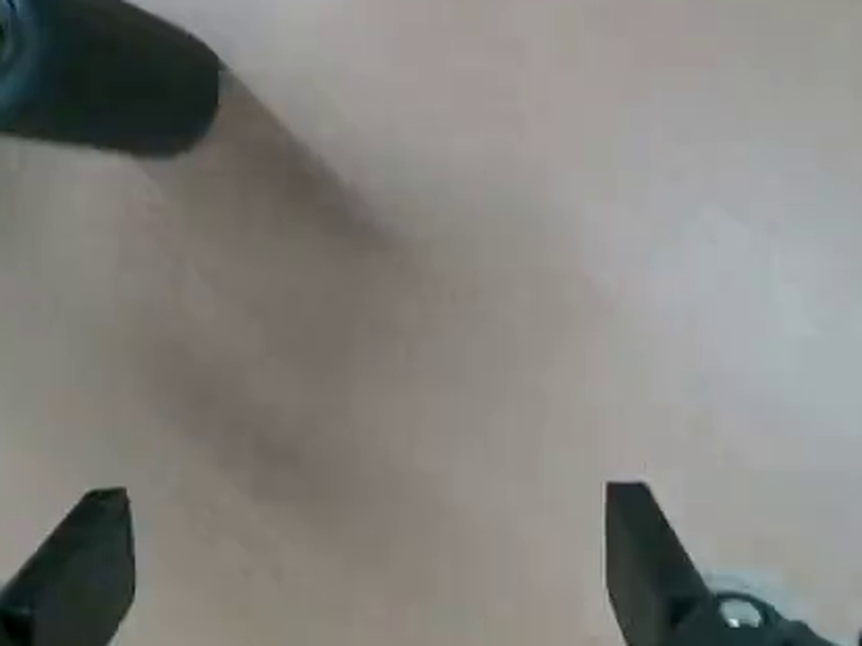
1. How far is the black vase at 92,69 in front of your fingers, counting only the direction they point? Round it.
Approx. 26cm
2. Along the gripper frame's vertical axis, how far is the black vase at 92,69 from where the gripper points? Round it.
9cm up
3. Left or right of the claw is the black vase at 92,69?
Left
